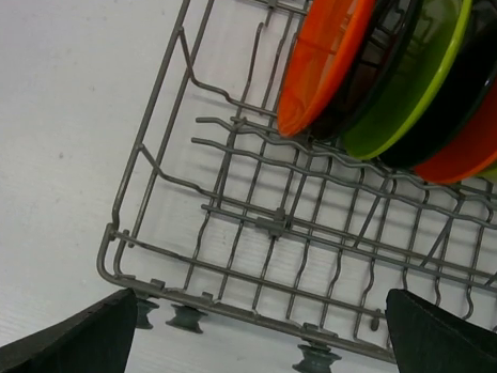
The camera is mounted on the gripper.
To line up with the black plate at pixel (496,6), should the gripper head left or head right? Right
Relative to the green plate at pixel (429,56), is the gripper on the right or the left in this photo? Left
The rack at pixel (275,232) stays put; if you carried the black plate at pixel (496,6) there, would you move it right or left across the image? Left
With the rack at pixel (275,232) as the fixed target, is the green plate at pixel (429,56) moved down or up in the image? Down
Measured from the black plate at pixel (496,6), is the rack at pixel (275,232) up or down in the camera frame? Down
